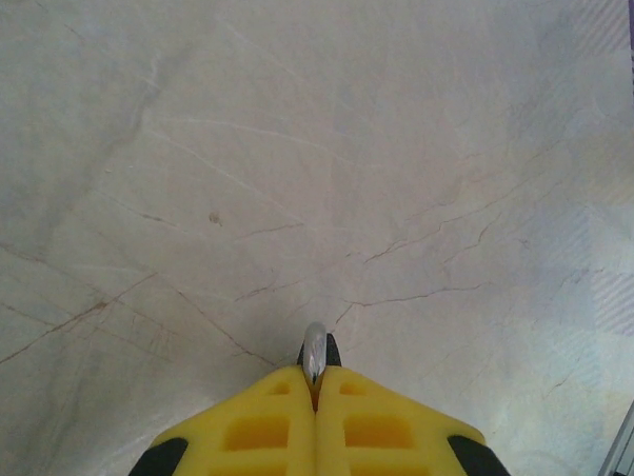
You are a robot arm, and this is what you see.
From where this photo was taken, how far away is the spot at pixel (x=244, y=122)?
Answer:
about 4.6 in
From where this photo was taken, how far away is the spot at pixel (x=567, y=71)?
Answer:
about 11.0 in
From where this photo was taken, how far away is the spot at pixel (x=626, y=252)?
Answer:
about 15.1 in
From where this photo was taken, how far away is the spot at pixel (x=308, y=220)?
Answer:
about 5.3 in
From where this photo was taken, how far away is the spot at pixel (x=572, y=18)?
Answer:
about 11.1 in
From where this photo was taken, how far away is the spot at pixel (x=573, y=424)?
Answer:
about 11.8 in
